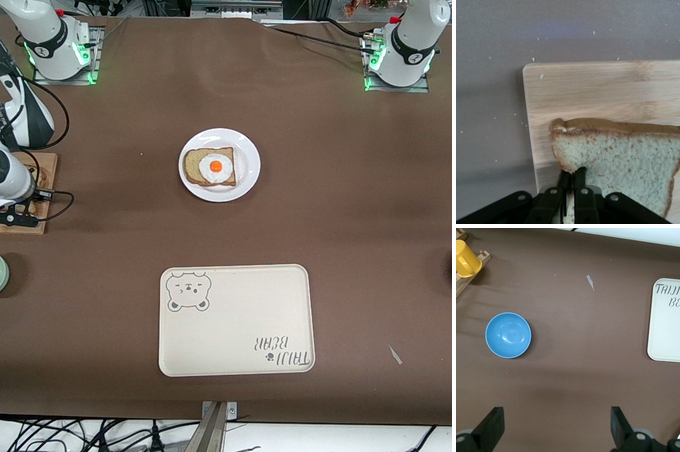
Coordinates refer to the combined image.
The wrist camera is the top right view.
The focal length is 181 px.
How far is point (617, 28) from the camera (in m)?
0.15
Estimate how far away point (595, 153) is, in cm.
14.8
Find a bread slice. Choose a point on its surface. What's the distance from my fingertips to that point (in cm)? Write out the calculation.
Where the fingertips would meet: at (574, 178), depth: about 16.4 cm
Bread slice: at (622, 159), depth: about 15.4 cm
Ahead = object depth - fingertip depth = 15.4 - 16.4 = -1.0 cm
Right of the fingertips: about 4.2 cm
Down from the fingertips: about -2.0 cm
Distance = sqrt(ahead^2 + right^2 + down^2) = sqrt((-1.0)^2 + 4.2^2 + (-2.0)^2) = 4.8 cm
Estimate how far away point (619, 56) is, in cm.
16.2
